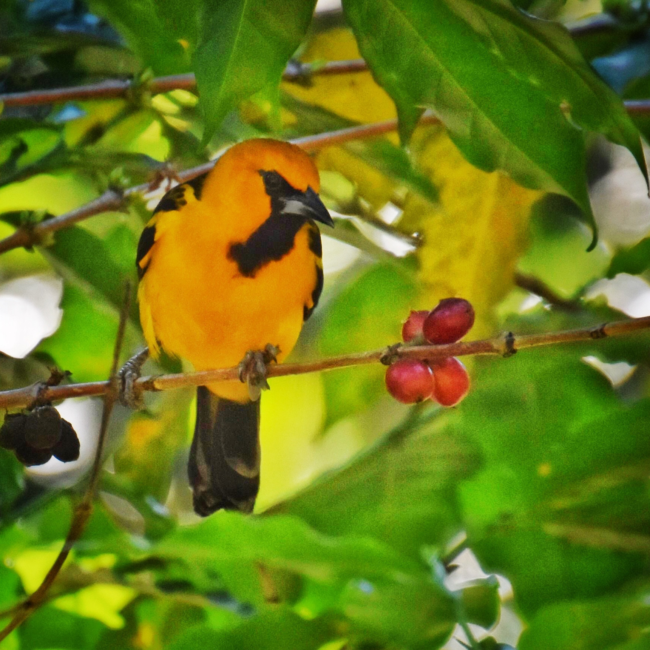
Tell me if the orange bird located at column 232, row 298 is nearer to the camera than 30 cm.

No

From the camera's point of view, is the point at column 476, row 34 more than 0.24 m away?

Yes

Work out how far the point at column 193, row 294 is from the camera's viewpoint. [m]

0.557 m

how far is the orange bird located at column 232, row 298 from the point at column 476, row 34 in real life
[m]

0.175 m

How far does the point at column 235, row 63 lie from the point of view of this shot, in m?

0.405 m

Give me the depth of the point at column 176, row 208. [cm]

55.9 cm

